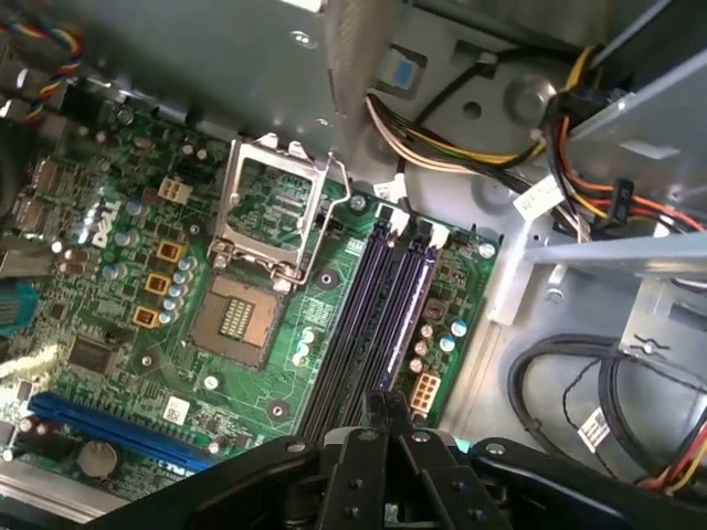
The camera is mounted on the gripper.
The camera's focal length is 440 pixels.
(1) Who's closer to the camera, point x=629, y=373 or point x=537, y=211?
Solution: Point x=537, y=211.
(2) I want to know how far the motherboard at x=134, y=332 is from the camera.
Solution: Approximately 0.232 metres.
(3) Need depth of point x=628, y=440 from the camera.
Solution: Approximately 0.210 metres.
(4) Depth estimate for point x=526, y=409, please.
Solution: Approximately 0.239 metres.
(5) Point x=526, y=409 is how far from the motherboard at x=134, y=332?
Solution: Approximately 0.217 metres.
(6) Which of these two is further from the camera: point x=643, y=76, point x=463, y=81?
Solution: Point x=463, y=81.
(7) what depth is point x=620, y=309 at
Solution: Approximately 0.242 metres.
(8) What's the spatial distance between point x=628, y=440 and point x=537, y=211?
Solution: Approximately 0.120 metres.
